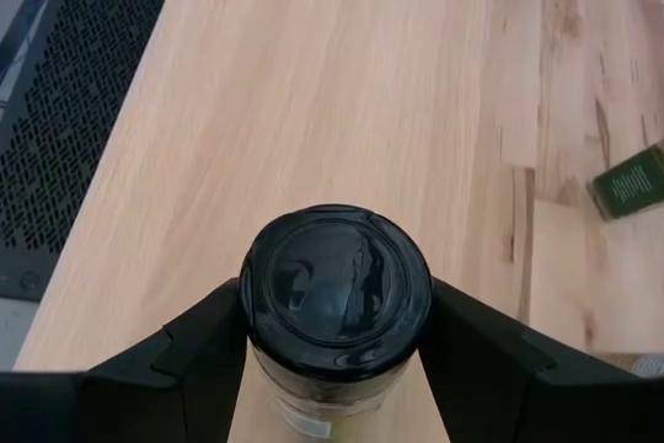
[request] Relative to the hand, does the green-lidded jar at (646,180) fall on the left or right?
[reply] right
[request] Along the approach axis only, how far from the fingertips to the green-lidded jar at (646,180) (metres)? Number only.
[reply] 0.209
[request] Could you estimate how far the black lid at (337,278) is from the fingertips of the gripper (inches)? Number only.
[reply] 0.9
